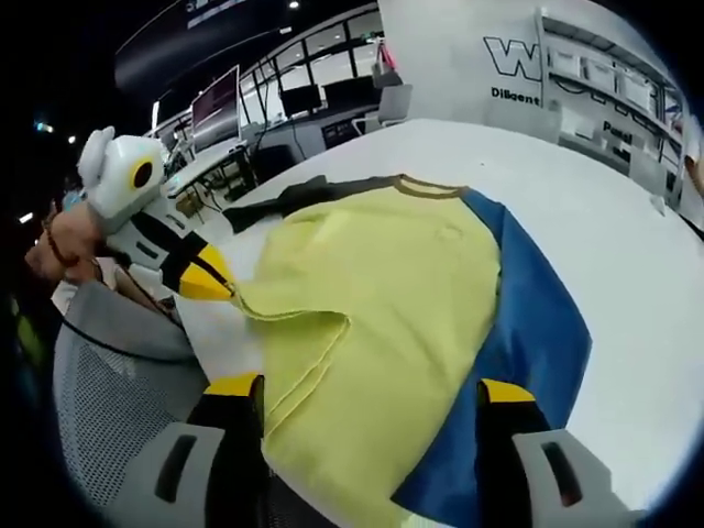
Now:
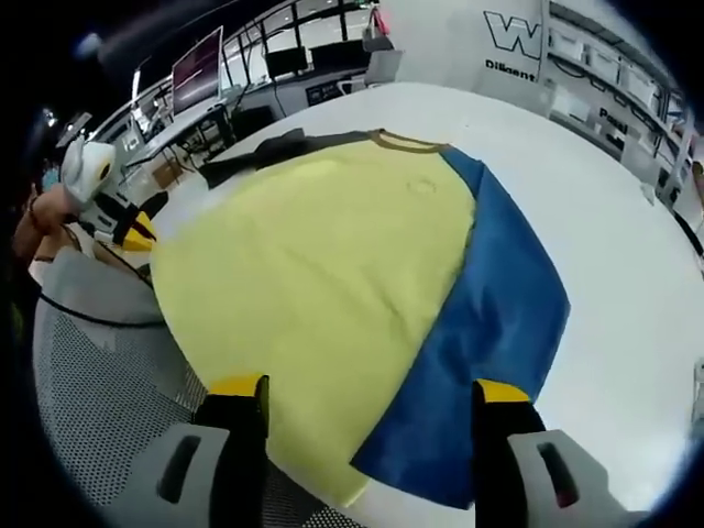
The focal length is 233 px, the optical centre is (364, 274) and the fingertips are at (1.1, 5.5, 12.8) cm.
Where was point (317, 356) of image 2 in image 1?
[358, 404]
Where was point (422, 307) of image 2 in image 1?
[460, 356]
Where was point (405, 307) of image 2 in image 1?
[443, 357]
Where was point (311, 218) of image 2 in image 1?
[342, 270]
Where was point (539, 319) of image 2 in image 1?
[564, 358]
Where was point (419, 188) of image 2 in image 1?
[445, 235]
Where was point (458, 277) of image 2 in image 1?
[492, 326]
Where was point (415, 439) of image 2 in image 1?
[453, 475]
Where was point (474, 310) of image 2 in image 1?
[506, 355]
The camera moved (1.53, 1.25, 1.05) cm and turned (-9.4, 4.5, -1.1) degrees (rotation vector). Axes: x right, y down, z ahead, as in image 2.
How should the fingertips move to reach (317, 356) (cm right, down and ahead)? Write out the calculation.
Same point in image 1: (358, 404)
Lens distortion: too large to triangulate
Depth ≈ 15.3 cm
Right of the camera ≈ -3.3 cm
Down from the camera ≈ 5.8 cm
From the fingertips = (right, down, depth) - fingertips = (-3.3, 5.8, 15.3) - (1.1, 5.5, 12.8) = (-4.4, 0.3, 2.5) cm
Would the fingertips close on that exact spot? no
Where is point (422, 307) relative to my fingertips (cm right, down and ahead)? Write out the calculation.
Same point in image 1: (460, 356)
Lens distortion: too large to triangulate
Depth ≈ 16.8 cm
Right of the camera ≈ 4.3 cm
Down from the camera ≈ 2.5 cm
From the fingertips = (right, down, depth) - fingertips = (4.3, 2.5, 16.8) - (1.1, 5.5, 12.8) = (3.2, -3.0, 4.0) cm
Would the fingertips close on that exact spot? no
